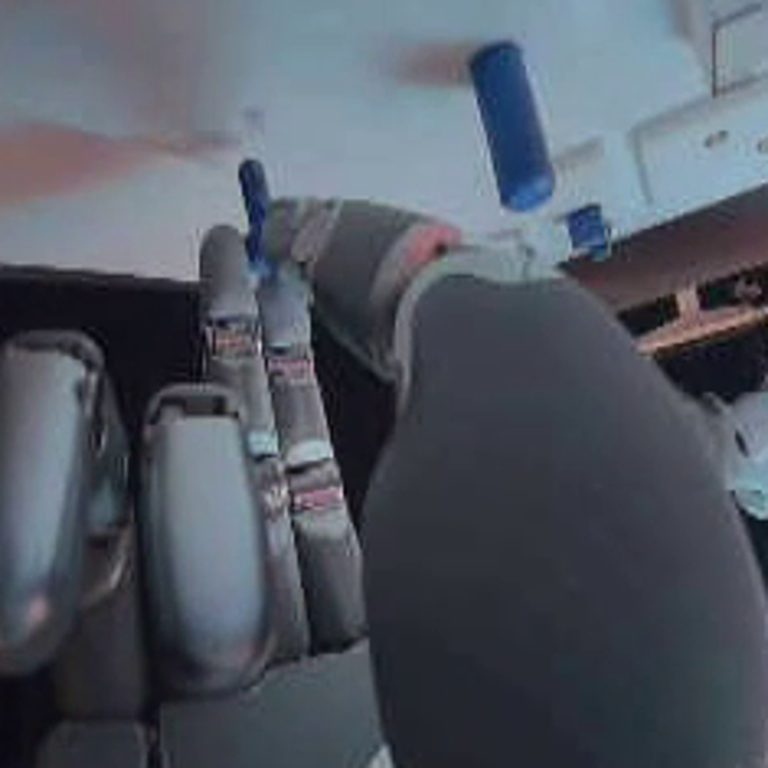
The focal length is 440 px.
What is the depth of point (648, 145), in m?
0.180
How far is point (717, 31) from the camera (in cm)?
9.3
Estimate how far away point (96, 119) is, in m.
0.103
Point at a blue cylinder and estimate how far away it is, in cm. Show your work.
Location: (508, 106)
Endpoints: (492, 48), (532, 206)
Size in the image = sqrt((532 - 492)**2 + (206 - 48)**2) = 163 px
Physical size ~ 4.2 cm
Distance from the camera = focal length * physical size / size in the image = 440 * 4.2 / 163 = 11.3 cm
